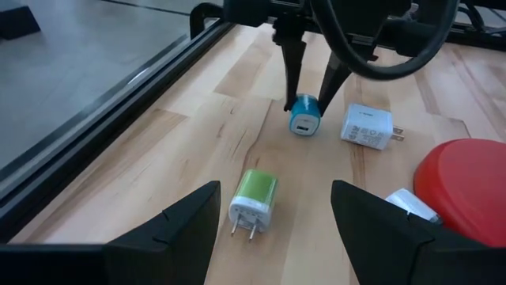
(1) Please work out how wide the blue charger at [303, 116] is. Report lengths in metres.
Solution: About 0.03 metres.
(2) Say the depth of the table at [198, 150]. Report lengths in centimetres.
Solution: About 24 centimetres.
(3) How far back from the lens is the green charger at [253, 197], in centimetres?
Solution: About 17 centimetres.
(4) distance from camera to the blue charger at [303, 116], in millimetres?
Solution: About 251 millimetres.
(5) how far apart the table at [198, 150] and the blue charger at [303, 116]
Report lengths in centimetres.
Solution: About 11 centimetres.
